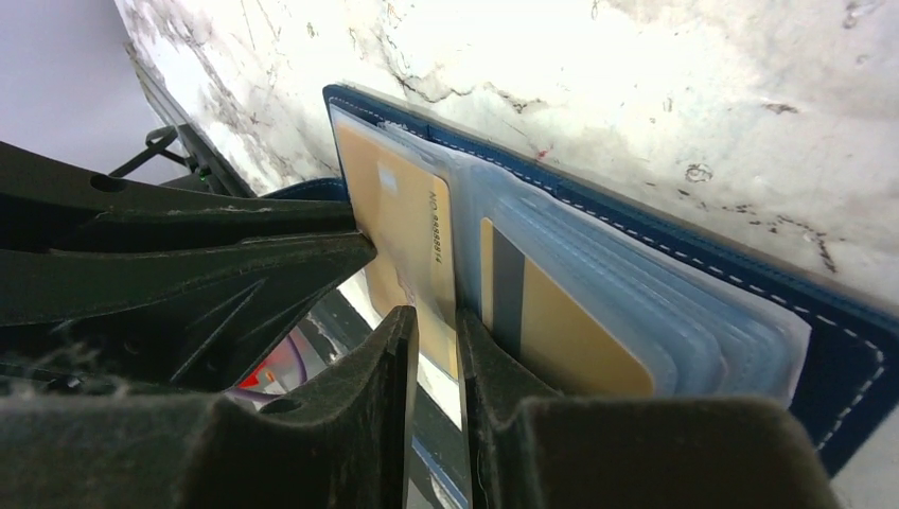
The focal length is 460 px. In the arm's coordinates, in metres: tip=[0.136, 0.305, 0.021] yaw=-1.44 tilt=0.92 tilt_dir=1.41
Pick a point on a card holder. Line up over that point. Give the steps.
Card holder: at (847, 391)
Where the gripper would land: (439, 313)
Error right in the image ≈ 0.091 m
Error up in the image ≈ 0.050 m, after correcting for the viewing angle (in raw pixels, the point is below the landing spot)
Image right, in the arm's axes = (cos(yaw), sin(yaw)) = (cos(-1.44), sin(-1.44)) = (0.130, -0.991)
Image up, in the arm's axes = (-sin(yaw), cos(yaw)) = (0.991, 0.130)
Move = error right × image right + error up × image up = 0.091 × (0.130, -0.991) + 0.050 × (0.991, 0.130) = (0.061, -0.084) m
Target = tip + move = (0.136, 0.305) + (0.061, -0.084) = (0.197, 0.221) m
Distance to move = √(0.061² + (-0.084)²) = 0.104 m
Lined up already (within 0.02 m)? 0.104 ≥ 0.02, so no
